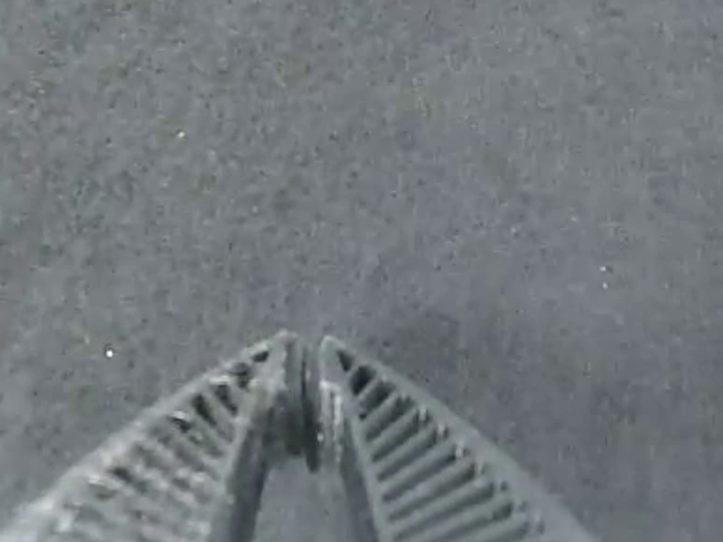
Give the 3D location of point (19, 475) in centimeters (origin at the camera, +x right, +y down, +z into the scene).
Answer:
(-6.0, 3.6, 15.1)

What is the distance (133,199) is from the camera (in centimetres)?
16.3

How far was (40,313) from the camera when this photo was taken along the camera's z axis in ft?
0.52

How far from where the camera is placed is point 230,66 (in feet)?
0.56

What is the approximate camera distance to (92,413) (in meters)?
0.15

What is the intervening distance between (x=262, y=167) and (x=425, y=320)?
0.143 ft

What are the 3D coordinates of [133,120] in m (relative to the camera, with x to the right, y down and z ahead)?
(-0.045, -0.030, 0.167)

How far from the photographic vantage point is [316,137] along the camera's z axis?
16.8 cm

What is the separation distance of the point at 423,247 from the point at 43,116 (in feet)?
0.26

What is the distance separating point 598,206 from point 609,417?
0.04 metres

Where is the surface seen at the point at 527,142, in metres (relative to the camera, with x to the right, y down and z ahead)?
(0.034, -0.026, 0.171)

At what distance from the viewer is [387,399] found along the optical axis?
0.382 ft

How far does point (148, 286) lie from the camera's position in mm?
159

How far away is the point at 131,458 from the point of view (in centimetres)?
10.0

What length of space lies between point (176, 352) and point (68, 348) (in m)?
0.02

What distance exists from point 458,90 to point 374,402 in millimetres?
81

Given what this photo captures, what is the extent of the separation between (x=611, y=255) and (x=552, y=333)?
20mm

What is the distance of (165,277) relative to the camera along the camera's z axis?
16.0cm
